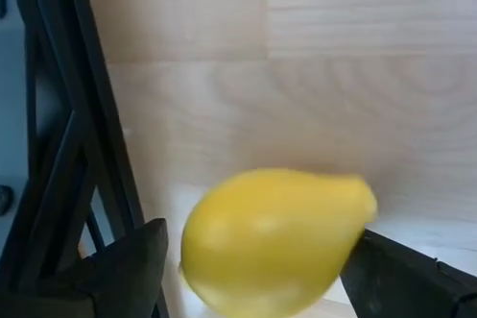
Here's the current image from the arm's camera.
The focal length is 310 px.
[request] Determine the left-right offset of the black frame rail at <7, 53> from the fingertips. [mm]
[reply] 69 left
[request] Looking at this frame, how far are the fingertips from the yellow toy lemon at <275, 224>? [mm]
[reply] 25
